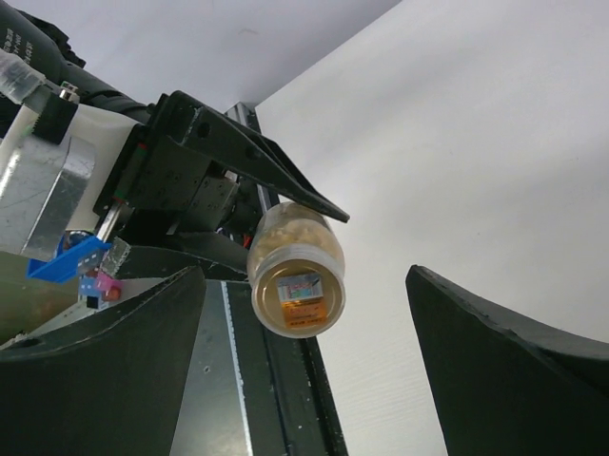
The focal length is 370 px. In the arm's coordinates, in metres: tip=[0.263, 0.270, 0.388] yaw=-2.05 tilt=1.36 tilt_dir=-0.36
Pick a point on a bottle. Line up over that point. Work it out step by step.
Bottle: at (297, 256)
Where the gripper would land: (318, 279)
Offset right in the picture ≈ -0.005 m
Offset up in the picture ≈ 0.008 m
Picture right, in the arm's axes = (cos(yaw), sin(yaw)) = (cos(-2.05), sin(-2.05)) = (-0.461, -0.887)
Picture up, in the arm's axes = (-sin(yaw), cos(yaw)) = (0.887, -0.461)
Move = offset right * picture right + offset up * picture up = -0.005 * (-0.461, -0.887) + 0.008 * (0.887, -0.461) = (0.009, 0.001) m
New position = tip + move = (0.263, 0.270) + (0.009, 0.001) = (0.272, 0.271) m
Distance to move = sqrt(0.009^2 + 0.001^2) = 0.009 m
Lined up before moving (within 0.02 m)? 0.009 < 0.02, so yes
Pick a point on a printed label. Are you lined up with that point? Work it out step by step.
Printed label: at (301, 292)
Where the gripper would land: (318, 279)
Offset right in the picture ≈ -0.008 m
Offset up in the picture ≈ -0.004 m
Picture right, in the arm's axes = (cos(yaw), sin(yaw)) = (cos(-2.05), sin(-2.05)) = (-0.461, -0.887)
Picture up, in the arm's axes = (-sin(yaw), cos(yaw)) = (0.887, -0.461)
Move = offset right * picture right + offset up * picture up = -0.008 * (-0.461, -0.887) + (-0.004) * (0.887, -0.461) = (0.000, 0.009) m
New position = tip + move = (0.263, 0.270) + (0.000, 0.009) = (0.263, 0.279) m
Distance to move = sqrt(0.000^2 + 0.009^2) = 0.009 m
Lined up (within 0.02 m)? 0.009 < 0.02, so yes
